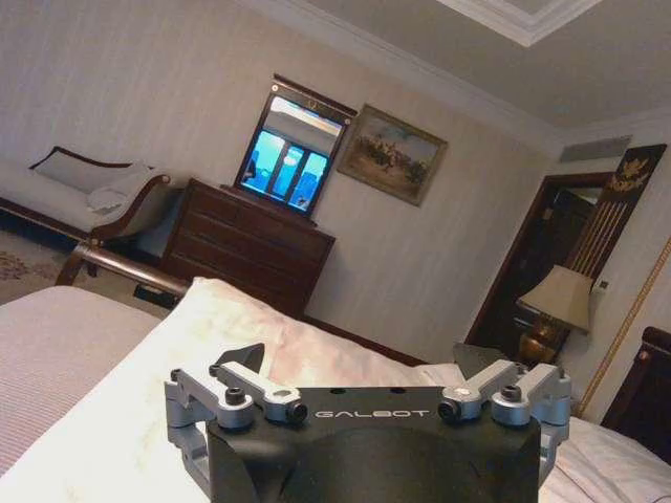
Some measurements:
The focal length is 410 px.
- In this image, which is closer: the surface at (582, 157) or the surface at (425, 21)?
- The surface at (425, 21)
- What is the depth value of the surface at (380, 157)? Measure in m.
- 3.57 m
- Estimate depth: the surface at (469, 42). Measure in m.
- 2.84 m
